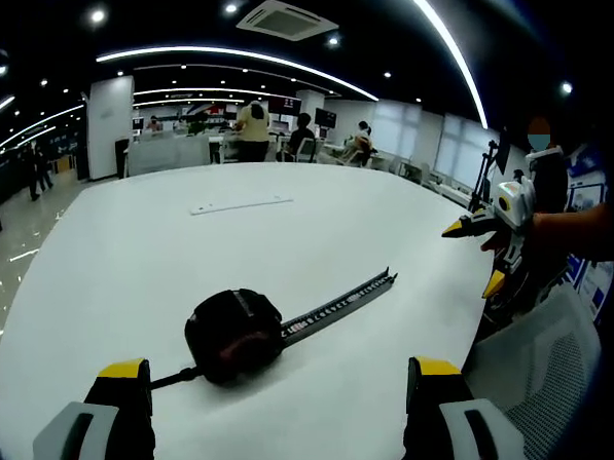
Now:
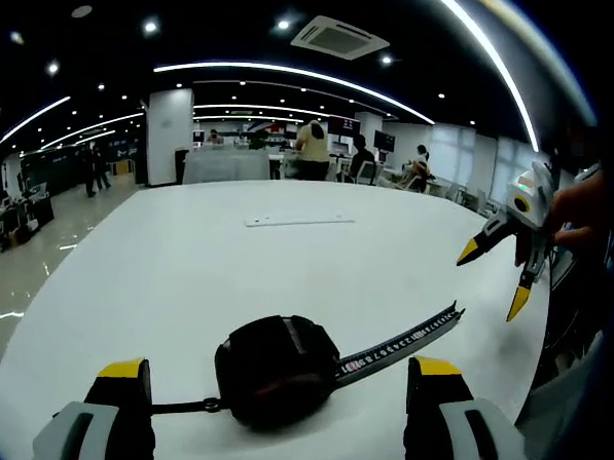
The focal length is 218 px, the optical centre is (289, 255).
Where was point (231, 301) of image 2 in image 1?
[187, 285]
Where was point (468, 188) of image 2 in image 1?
[412, 161]
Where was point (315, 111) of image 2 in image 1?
[255, 90]
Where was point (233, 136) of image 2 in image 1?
[173, 120]
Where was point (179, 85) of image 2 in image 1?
[120, 73]
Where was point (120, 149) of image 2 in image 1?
[61, 145]
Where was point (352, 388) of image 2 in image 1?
[298, 345]
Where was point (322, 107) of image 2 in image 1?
[263, 86]
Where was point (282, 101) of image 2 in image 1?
[222, 82]
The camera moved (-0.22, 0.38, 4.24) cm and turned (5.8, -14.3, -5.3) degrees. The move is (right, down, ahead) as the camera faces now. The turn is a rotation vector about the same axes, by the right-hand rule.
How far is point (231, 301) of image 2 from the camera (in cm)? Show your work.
Match in image 1: (187, 285)
Lens distortion: too large to triangulate
Depth by eye ≈ 26.3 cm
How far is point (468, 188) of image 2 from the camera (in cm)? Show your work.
Match in image 1: (412, 161)
Lens distortion: too large to triangulate
Depth by eye ≈ 394.4 cm
